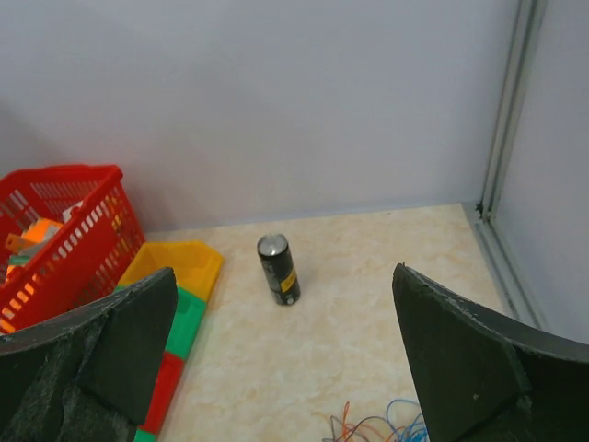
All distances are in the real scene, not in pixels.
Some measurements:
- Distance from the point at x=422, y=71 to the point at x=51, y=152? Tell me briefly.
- Straight line: 83.4 centimetres.
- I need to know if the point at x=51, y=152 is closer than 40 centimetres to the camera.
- no
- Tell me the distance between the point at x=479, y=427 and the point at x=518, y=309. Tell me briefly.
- Approximately 64.1 centimetres.
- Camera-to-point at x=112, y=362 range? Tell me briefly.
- Around 9.4 centimetres.
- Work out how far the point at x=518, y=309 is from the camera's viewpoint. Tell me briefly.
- Roughly 61.5 centimetres from the viewpoint.
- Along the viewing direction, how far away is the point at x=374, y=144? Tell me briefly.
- 75.6 centimetres from the camera.
